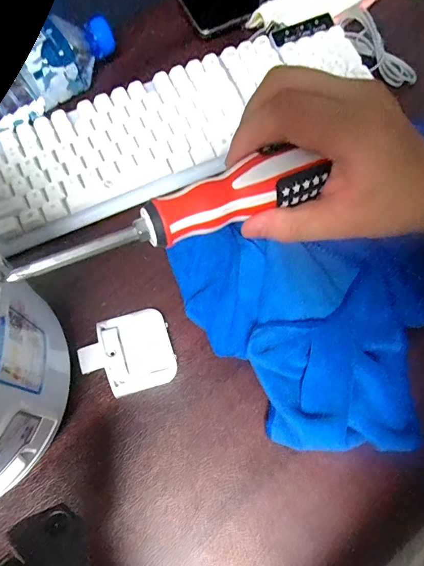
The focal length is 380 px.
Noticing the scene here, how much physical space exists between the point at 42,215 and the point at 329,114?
0.283 m

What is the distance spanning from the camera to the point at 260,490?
0.287 metres

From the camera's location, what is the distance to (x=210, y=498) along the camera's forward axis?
0.283 metres

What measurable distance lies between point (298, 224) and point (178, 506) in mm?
235

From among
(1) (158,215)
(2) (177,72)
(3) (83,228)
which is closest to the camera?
(1) (158,215)

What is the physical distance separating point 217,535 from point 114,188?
330 millimetres

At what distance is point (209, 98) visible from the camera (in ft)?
1.420

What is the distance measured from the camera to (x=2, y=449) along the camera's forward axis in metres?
0.206

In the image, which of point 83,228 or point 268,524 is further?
point 83,228

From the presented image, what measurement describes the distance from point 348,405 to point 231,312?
0.123 m

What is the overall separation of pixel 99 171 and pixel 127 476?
29.4cm

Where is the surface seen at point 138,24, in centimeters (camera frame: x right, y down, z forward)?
(-8.7, -28.7, 49.6)

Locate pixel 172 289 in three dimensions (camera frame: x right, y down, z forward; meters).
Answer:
(-0.038, 0.010, 0.365)

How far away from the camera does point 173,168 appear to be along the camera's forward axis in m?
0.405

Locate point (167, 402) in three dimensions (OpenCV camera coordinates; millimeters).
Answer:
(-39, 107, 316)

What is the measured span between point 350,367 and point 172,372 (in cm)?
15.1

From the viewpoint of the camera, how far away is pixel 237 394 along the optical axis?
1.052 ft

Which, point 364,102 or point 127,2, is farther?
point 127,2

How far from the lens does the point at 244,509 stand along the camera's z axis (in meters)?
0.281

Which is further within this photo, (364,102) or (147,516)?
(147,516)

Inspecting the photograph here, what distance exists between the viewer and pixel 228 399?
0.318 meters

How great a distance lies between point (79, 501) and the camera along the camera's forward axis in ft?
0.910

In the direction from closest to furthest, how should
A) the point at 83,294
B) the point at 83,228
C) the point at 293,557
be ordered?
the point at 293,557 → the point at 83,294 → the point at 83,228
